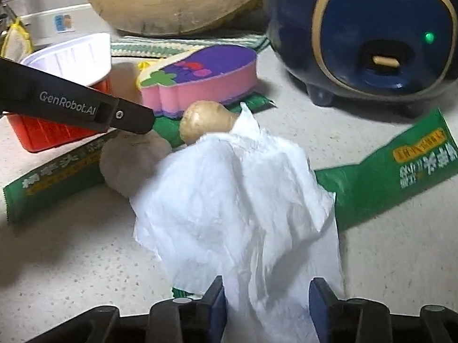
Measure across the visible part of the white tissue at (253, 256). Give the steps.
Real size ≈ 7.2 cm
Edges: (187, 290), (334, 216)
Size in pixels = √((334 - 187)² + (290 - 216)²) = 165 px
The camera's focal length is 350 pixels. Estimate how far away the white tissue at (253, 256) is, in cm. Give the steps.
Depth = focal length · real size / size in pixels = 350 · 7.2 / 165 = 15.3 cm
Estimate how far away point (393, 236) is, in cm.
21.2
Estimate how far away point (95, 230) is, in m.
0.21
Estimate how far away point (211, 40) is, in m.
0.44
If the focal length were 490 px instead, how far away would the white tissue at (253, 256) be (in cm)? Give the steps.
Depth = focal length · real size / size in pixels = 490 · 7.2 / 165 = 21.4 cm
